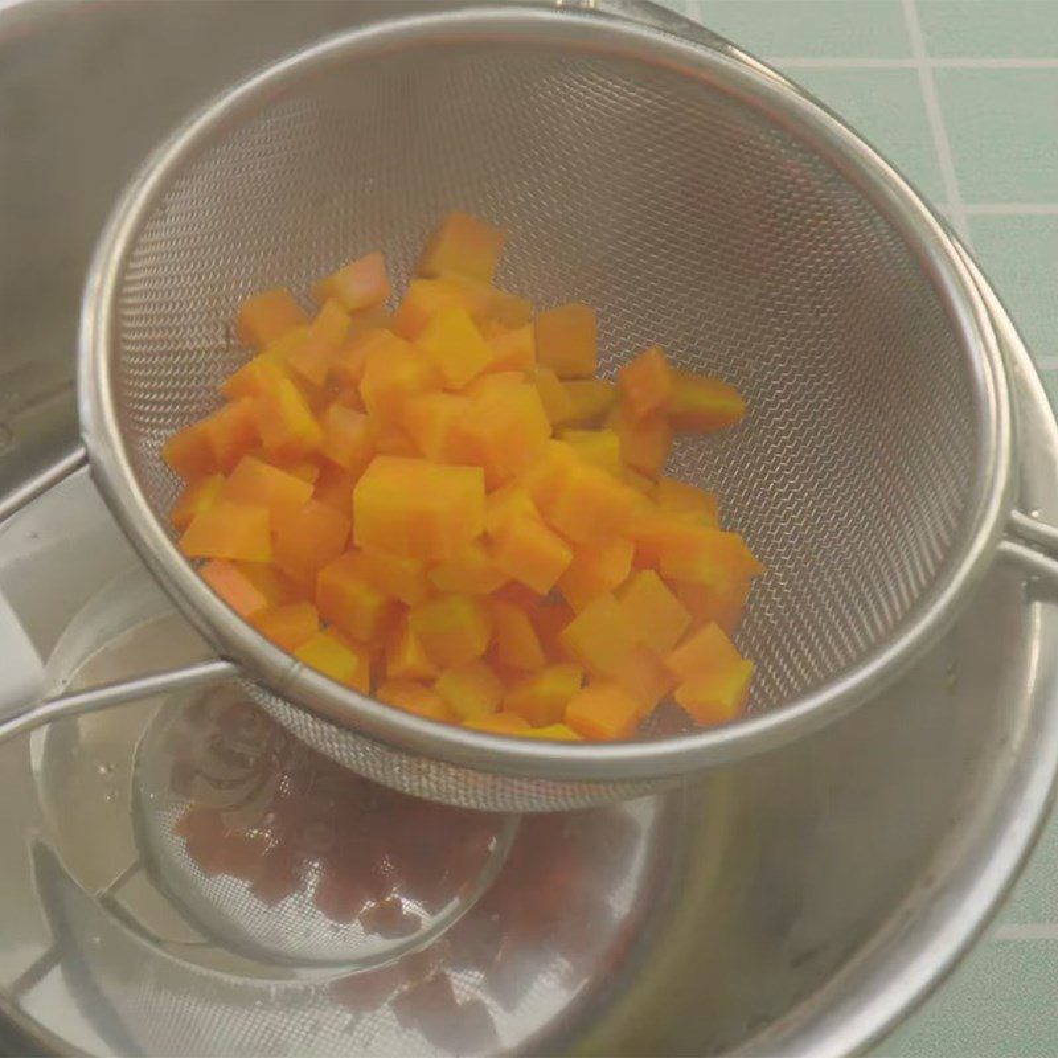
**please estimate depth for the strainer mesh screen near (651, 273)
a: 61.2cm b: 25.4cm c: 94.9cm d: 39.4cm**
d

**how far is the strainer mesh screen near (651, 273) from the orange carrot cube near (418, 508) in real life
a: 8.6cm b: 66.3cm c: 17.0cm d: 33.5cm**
a

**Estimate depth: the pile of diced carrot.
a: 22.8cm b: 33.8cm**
b

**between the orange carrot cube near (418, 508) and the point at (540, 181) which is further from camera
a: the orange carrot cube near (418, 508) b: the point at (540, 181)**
b

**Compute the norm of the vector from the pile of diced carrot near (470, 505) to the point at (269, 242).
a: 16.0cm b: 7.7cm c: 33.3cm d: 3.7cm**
b

